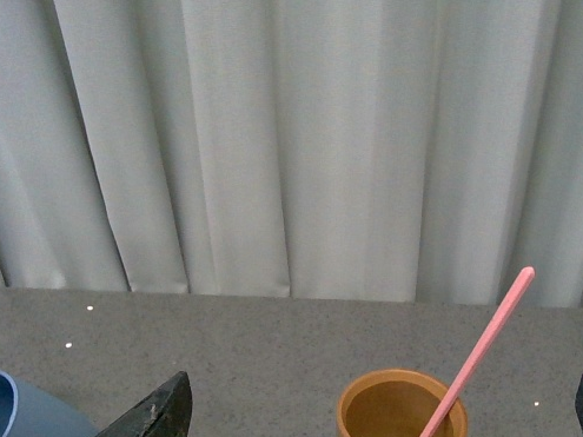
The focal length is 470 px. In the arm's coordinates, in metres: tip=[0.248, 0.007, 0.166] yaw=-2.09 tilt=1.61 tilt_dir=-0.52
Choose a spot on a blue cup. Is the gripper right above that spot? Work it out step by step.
Blue cup: at (33, 431)
Going straight down, the gripper lands: below the picture
Error right in the picture ~ -0.233 m
Error up in the picture ~ 0.168 m
Picture right, in the arm's axes = (cos(yaw), sin(yaw)) = (cos(-2.09), sin(-2.09)) = (-0.496, -0.868)
Picture up, in the arm's axes = (-sin(yaw), cos(yaw)) = (0.868, -0.496)
Move = error right * picture right + error up * picture up = -0.233 * (-0.496, -0.868) + 0.168 * (0.868, -0.496) = (0.261, 0.119) m
New position = tip + move = (0.248, 0.007) + (0.261, 0.119) = (0.509, 0.126) m
Distance to move = sqrt(0.261**2 + 0.119**2) = 0.287 m
Lined up (within 0.02 m)? 0.287 >= 0.02, so no
